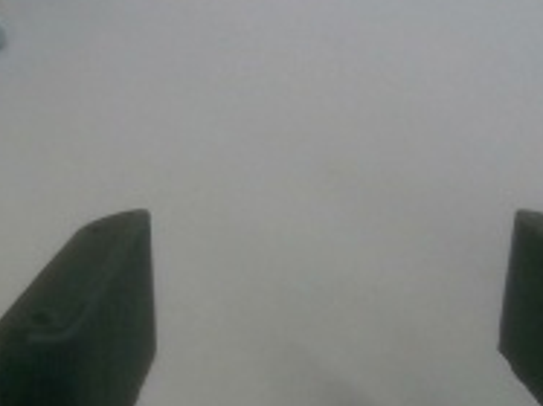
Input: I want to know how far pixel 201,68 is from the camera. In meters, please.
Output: 0.241
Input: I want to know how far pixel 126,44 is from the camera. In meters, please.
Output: 0.256
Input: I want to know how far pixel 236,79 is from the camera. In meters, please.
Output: 0.234
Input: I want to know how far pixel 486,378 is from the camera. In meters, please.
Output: 0.150
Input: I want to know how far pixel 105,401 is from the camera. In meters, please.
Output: 0.076
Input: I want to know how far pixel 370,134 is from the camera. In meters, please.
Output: 0.209
